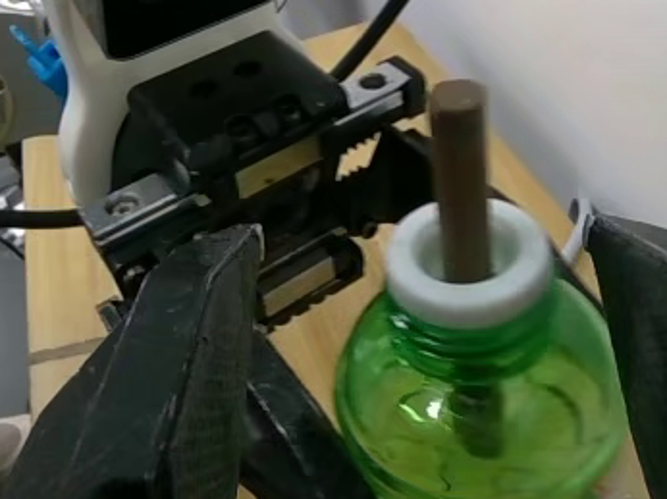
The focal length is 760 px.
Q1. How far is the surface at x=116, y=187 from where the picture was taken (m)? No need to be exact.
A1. about 0.16 metres

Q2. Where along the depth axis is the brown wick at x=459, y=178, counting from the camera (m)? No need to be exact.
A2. about 0.10 metres

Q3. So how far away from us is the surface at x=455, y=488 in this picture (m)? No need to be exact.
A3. about 0.11 metres

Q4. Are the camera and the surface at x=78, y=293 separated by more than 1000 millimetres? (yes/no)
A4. no

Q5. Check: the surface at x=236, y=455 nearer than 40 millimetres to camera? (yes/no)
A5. no

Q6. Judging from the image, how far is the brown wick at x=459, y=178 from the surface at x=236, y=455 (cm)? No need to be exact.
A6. about 4 centimetres

